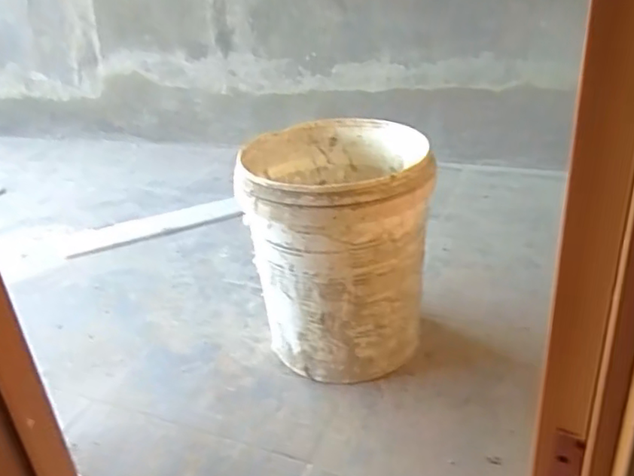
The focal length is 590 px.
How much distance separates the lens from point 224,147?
84.76 inches

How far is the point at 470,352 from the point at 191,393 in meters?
0.502

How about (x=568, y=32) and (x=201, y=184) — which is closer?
(x=568, y=32)

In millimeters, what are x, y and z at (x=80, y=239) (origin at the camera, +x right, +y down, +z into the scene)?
(-641, 5, 1609)

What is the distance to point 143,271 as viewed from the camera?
4.655ft

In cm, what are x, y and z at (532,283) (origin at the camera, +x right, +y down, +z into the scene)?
(44.3, 9.4, 122.3)

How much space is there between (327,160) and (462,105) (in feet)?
2.551

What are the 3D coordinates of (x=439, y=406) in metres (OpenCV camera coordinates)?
(0.196, 0.269, 0.951)

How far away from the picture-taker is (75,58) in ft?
7.198

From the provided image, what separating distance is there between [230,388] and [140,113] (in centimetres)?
149.8

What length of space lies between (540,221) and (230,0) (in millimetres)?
1185

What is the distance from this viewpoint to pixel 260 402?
3.217ft

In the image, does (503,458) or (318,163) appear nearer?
(503,458)

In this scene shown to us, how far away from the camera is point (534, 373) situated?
0.993 m

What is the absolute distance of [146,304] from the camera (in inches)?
51.05

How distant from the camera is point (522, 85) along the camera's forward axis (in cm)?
166.6

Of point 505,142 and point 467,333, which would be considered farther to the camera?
point 505,142

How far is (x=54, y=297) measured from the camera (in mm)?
1347

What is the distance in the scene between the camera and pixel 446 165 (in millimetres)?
1830

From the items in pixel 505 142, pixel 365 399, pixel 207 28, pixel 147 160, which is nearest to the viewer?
pixel 365 399

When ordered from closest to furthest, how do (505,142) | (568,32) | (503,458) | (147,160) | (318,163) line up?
(503,458), (318,163), (568,32), (505,142), (147,160)

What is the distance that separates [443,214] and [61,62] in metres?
1.579

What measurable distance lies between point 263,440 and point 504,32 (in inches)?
50.31
